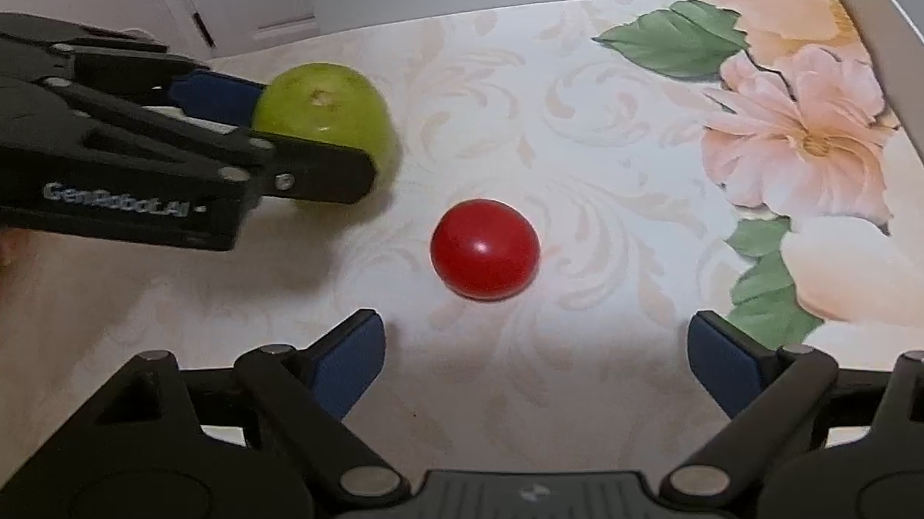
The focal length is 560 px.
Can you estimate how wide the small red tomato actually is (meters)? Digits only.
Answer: 0.034
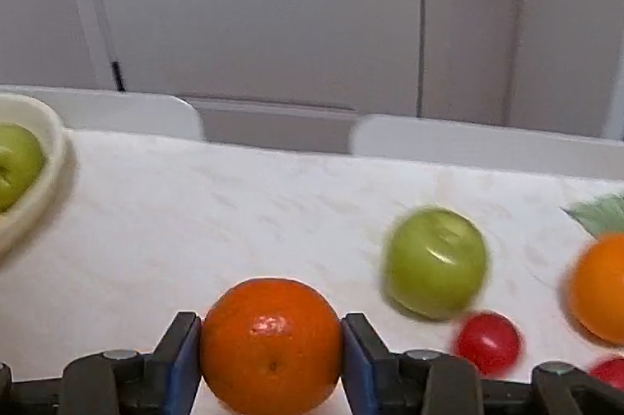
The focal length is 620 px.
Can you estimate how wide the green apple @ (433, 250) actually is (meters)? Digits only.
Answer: 0.049
